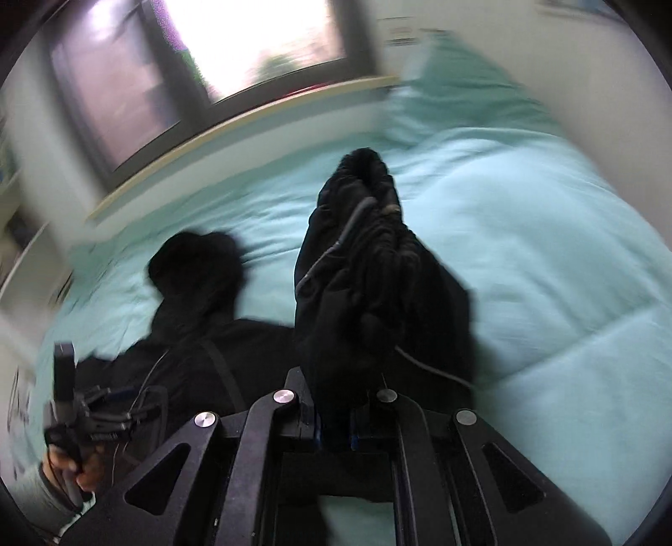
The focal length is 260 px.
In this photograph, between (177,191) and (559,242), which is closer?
(559,242)

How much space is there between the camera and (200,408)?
34.2 centimetres

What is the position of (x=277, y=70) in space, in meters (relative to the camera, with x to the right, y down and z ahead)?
(-0.193, -0.688, 0.599)

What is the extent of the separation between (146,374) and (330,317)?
53.2cm

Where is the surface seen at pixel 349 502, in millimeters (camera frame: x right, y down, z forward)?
(14, 268, 235)

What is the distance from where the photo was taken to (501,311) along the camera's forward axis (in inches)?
9.96

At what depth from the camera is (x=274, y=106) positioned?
1.975ft

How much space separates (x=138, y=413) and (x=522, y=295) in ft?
2.13

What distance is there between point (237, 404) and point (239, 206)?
1.740 ft

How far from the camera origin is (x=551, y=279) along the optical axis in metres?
0.22

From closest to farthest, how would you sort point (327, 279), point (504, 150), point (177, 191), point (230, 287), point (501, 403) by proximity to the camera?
point (327, 279), point (501, 403), point (504, 150), point (230, 287), point (177, 191)

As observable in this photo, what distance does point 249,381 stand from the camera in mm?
357

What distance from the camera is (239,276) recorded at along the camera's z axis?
20.49 inches

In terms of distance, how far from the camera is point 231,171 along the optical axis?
28.76 inches

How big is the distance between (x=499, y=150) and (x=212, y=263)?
0.61 m

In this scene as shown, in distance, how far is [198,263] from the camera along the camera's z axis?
53.4cm

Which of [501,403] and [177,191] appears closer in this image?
[501,403]

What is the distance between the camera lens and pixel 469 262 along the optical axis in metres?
0.30

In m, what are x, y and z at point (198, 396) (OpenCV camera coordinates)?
(-0.232, 0.184, 0.356)

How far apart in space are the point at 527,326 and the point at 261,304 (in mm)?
430

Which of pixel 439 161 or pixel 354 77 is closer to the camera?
pixel 439 161

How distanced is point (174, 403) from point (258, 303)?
252 mm

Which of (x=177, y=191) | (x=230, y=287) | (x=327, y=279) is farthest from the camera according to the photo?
(x=177, y=191)
